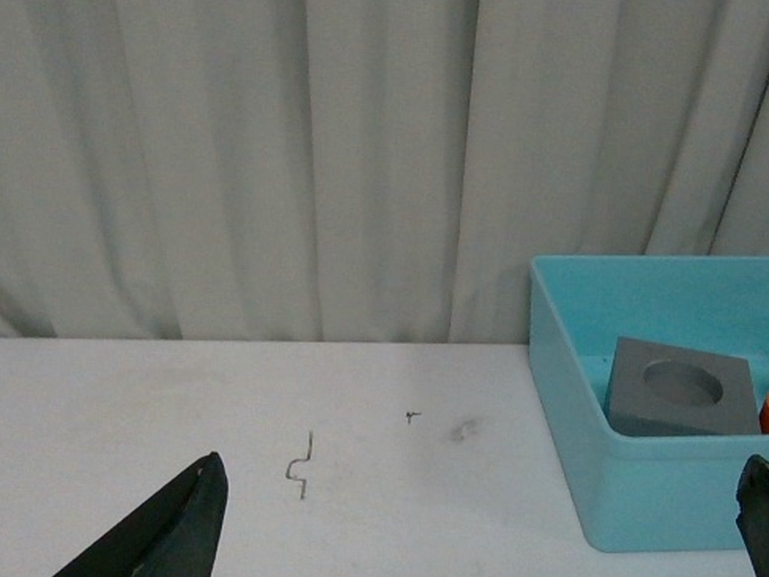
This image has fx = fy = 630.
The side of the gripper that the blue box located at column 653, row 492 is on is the right.
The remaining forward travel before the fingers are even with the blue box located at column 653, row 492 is 0.191 meters.
